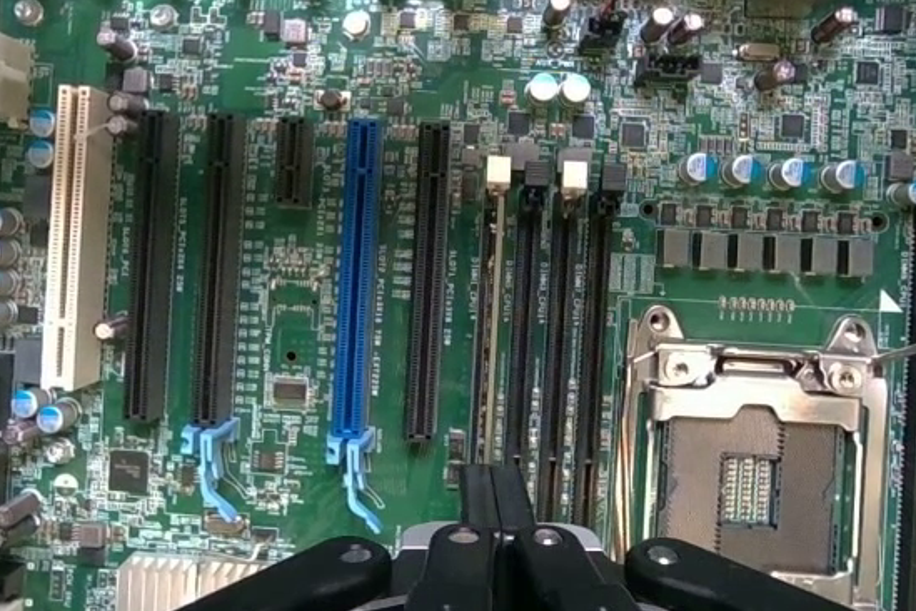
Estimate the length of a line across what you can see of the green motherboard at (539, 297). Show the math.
True span ≈ 23.7 cm
Opposite edges: (106, 303), (908, 292)
Span in the image = sqrt((908 - 106)^2 + (303 - 292)^2) = 802 px
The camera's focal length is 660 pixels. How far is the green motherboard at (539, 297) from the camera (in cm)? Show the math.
Distance from the camera = focal length * true span / span in the image = 660 * 23.7 / 802 = 19.5 cm
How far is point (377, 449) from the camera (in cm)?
19.4
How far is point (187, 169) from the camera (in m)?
0.197
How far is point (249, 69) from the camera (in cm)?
19.7
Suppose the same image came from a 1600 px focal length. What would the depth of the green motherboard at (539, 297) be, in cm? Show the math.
Distance from the camera = focal length * true span / span in the image = 1600 * 23.7 / 802 = 47.3 cm
